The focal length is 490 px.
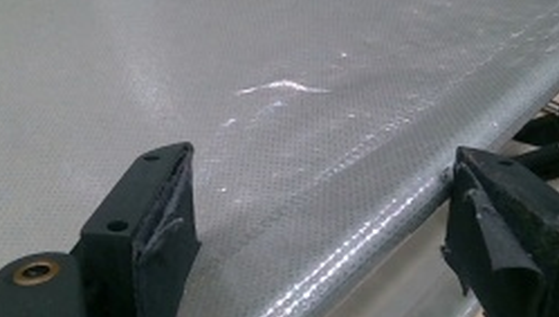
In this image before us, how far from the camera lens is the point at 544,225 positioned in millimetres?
75

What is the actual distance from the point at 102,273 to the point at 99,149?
12.1cm

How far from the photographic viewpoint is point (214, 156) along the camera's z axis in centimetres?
17.8

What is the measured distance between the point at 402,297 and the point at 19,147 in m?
0.224

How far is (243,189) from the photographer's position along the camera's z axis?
6.44 inches

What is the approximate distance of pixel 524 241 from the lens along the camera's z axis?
8.0 centimetres

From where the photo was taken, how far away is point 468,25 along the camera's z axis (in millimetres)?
229

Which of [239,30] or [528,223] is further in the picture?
[239,30]

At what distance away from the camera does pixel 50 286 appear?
0.219 ft

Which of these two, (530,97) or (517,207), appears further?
(530,97)

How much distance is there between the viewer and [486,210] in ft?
0.296

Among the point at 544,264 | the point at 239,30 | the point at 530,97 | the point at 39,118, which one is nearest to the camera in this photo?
the point at 544,264

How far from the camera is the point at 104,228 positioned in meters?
0.075

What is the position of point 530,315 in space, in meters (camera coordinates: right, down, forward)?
(0.039, 0.025, 0.075)

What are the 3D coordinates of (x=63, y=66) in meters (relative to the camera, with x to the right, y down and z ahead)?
(-0.099, -0.042, 0.224)

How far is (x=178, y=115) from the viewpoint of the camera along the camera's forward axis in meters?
0.196

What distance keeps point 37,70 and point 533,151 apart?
12.33 inches

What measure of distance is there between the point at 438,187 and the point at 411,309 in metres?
0.186

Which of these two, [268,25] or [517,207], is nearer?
[517,207]

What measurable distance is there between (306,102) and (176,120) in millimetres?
53

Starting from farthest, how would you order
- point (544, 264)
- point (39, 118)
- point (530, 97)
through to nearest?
point (39, 118), point (530, 97), point (544, 264)

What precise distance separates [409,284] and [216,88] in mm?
179

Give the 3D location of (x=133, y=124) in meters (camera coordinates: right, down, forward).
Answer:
(-0.058, -0.013, 0.194)
